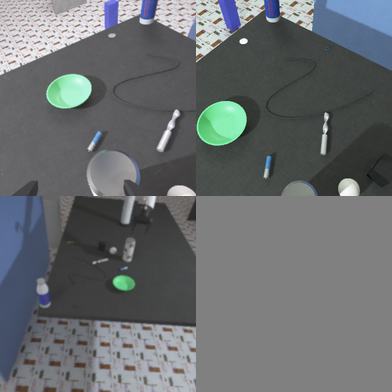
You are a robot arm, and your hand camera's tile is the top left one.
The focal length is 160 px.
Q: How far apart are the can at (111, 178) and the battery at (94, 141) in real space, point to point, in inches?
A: 6.4
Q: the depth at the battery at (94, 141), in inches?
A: 12.4
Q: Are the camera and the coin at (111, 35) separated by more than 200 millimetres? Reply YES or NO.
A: YES.
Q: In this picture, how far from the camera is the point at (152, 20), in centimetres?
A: 59.7
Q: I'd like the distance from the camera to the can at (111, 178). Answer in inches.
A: 6.1
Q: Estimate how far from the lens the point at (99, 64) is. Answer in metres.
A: 0.484
